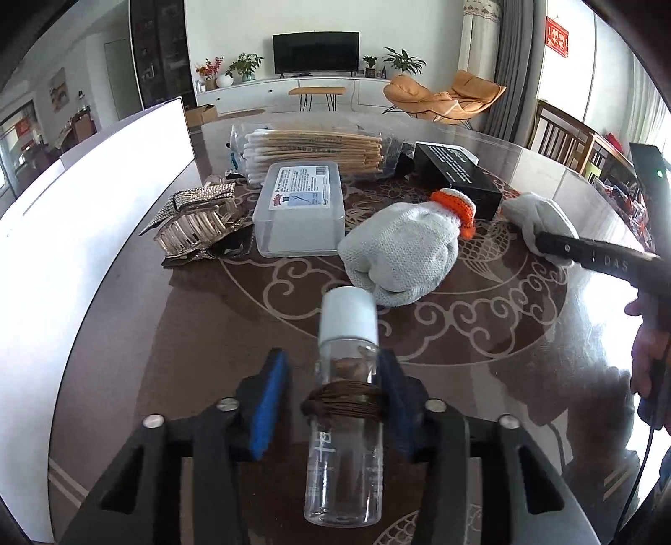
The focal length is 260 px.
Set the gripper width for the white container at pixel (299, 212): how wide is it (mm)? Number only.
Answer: 61
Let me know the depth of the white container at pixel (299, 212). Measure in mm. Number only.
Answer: 166
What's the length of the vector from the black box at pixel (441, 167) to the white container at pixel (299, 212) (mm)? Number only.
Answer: 149
